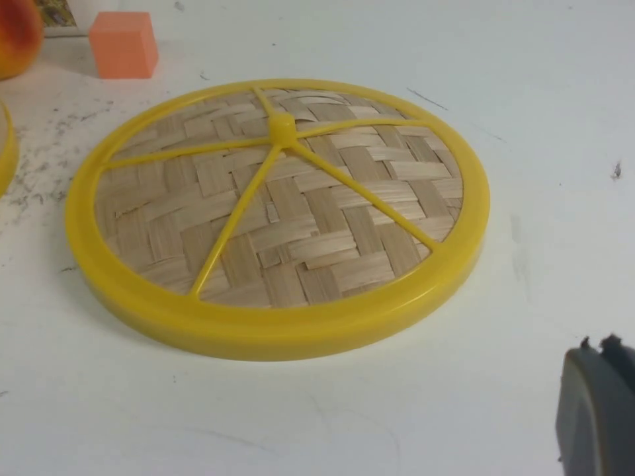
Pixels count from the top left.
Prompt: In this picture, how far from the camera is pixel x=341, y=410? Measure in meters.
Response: 0.242 m.

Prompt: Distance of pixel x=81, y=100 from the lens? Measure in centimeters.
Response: 42.7 cm.

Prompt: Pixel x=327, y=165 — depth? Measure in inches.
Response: 11.9 in.

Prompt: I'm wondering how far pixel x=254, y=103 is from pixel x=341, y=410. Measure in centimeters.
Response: 20.5 cm.

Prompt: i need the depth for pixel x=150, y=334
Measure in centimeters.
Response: 26.9 cm.

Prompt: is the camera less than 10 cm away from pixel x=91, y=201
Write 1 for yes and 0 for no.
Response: 0

